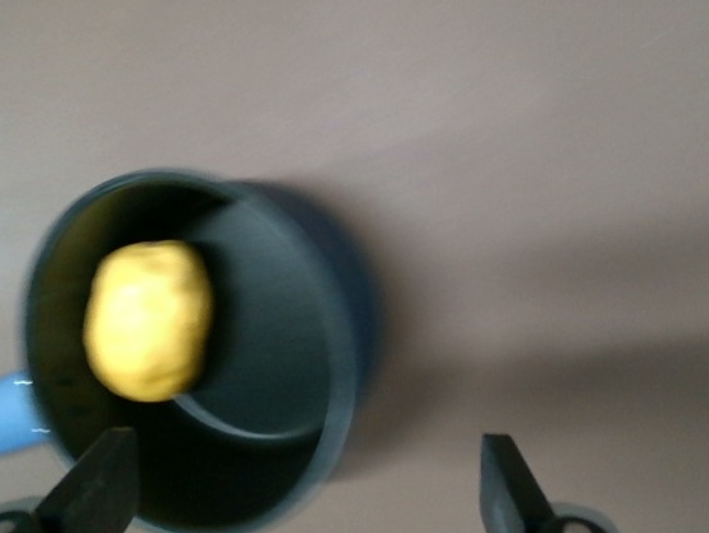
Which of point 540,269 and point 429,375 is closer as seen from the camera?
point 540,269

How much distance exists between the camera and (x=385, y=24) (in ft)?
0.989

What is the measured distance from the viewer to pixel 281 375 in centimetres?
34.3

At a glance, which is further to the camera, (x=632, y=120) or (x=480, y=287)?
(x=480, y=287)

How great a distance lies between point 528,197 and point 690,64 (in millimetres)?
93

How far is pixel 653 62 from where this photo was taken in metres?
0.266

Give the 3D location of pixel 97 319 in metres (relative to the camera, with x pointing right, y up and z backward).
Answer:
(-0.139, -0.028, -0.315)

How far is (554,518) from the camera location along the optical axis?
114 mm

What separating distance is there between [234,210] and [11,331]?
201 mm

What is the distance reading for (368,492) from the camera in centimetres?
34.2

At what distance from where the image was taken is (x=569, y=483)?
12.08 inches

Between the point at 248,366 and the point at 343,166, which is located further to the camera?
the point at 248,366

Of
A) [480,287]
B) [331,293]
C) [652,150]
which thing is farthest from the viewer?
[480,287]

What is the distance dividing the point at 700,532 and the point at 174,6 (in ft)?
1.307

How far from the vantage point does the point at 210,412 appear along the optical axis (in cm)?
36.0

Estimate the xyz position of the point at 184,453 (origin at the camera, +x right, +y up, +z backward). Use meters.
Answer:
(-0.095, -0.104, -0.331)

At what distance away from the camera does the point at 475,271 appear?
0.306 m

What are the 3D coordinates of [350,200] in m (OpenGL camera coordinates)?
(-0.002, 0.037, -0.320)

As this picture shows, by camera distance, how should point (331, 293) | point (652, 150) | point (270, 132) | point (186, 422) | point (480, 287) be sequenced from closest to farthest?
1. point (331, 293)
2. point (652, 150)
3. point (480, 287)
4. point (270, 132)
5. point (186, 422)

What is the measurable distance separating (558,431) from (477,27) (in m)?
0.210

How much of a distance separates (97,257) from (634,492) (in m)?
0.301

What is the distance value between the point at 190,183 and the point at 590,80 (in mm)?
195

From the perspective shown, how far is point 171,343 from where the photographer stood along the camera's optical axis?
320 millimetres
